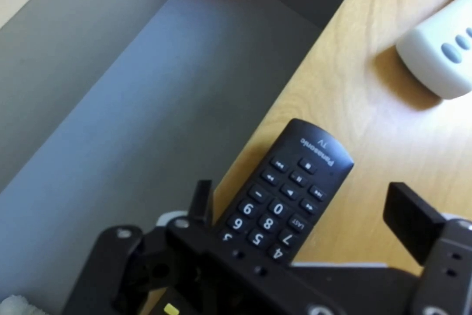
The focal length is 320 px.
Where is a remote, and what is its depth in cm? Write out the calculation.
Position in the image: (270, 217)
Opposite edges: (253, 171), (320, 217)
Size in the image = sqrt((320 - 253)**2 + (217 - 171)**2) = 81 px
Actual size ~ 4.8 cm
Depth = focal length * actual size / size in the image = 320 * 4.8 / 81 = 19.0 cm
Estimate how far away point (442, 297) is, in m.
0.074
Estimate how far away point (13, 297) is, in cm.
38.1
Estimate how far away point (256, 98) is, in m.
0.467
